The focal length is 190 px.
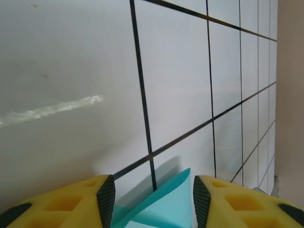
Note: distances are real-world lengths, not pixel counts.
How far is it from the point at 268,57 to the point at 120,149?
417 millimetres

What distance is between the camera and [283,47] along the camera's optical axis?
0.495 metres

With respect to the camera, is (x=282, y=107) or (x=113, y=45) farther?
(x=282, y=107)

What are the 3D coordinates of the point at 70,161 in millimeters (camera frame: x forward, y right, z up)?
(85, -37, -21)

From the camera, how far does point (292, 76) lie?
0.503 m

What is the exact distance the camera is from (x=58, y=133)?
8.1 cm

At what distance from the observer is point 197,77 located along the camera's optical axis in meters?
0.169

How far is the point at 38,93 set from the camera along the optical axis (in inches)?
2.91

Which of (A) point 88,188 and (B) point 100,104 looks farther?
(B) point 100,104

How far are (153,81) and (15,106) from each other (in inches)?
3.08

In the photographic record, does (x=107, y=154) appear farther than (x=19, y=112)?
Yes

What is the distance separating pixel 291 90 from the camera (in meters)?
0.512

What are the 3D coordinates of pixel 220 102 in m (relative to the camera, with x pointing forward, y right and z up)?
(0.211, 0.078, 0.014)

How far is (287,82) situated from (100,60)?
0.583 m

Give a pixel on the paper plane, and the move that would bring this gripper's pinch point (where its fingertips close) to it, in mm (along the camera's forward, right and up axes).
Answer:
[166,204], offset (35, 9, -28)

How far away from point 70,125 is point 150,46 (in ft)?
0.230

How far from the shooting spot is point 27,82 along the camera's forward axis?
0.232ft

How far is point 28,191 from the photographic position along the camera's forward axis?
0.073 meters
